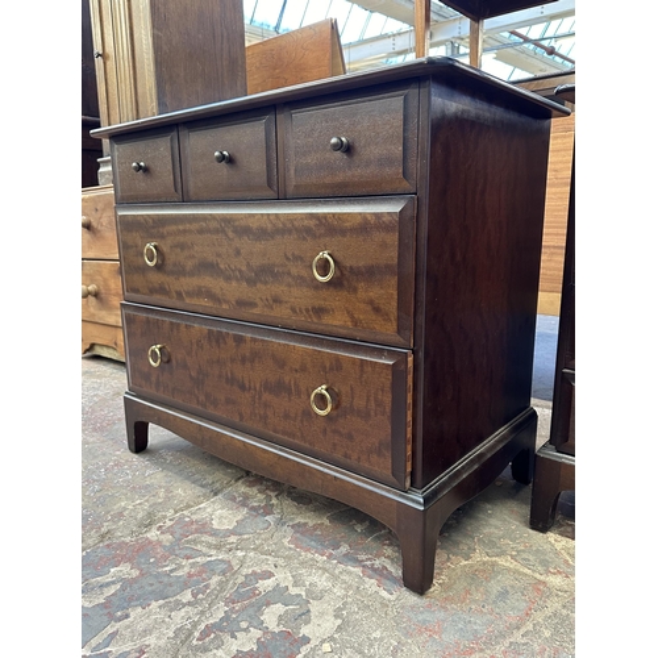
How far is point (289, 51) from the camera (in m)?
1.73
